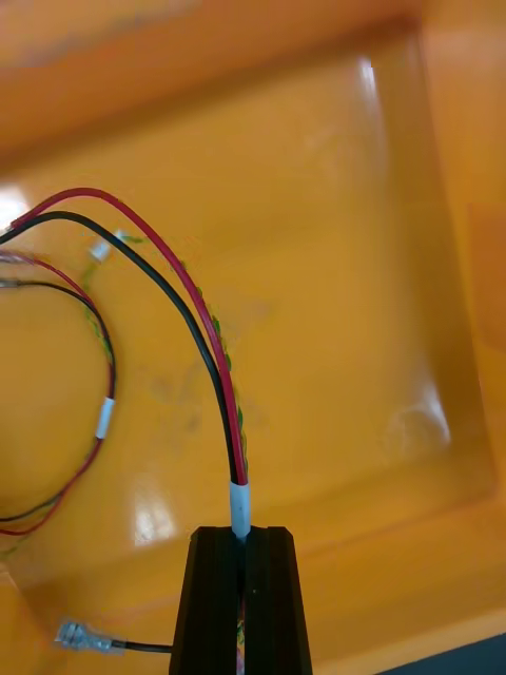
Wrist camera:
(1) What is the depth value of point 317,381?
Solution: 22.8 centimeters
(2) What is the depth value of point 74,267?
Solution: 20.0 centimeters
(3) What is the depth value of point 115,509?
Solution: 24.0 centimeters
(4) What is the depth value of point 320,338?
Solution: 22.1 centimeters
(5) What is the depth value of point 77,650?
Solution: 25.1 centimeters
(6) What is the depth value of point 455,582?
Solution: 22.4 centimeters
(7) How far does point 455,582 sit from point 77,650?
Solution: 22.6 centimeters
